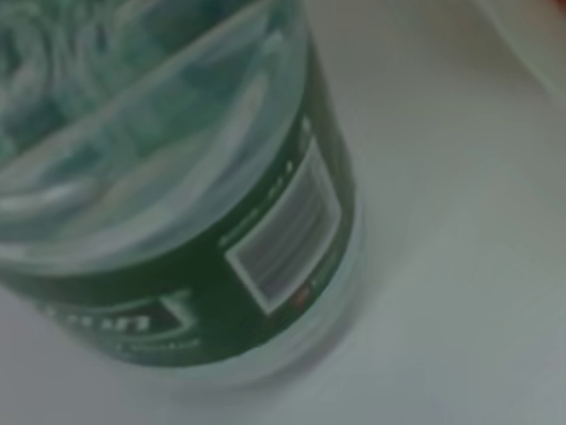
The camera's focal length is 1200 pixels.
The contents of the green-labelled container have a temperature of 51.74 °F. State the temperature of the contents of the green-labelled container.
The contents of the green-labelled container are at 51.74 °F.

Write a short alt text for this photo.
A blurry close-up of a clear container with a green label on a pale surface.

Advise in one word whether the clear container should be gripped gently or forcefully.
Gently

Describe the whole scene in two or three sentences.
A clear, see-through container with a green label sits on a plain pale surface, filling much of the left side of the view. The label has a barcode and some pale lettering, though the image is blurry. A bit of something whitish with a touch of red shows in the top right corner.

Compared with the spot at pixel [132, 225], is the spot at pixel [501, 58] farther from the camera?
Yes.

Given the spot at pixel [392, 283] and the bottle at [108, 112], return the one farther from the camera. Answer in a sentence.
As for the spot at pixel [392, 283] and the bottle at [108, 112], the farther away is the spot at pixel [392, 283].

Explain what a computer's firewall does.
A firewall monitors network traffic and blocks connections that its rules do not allow.

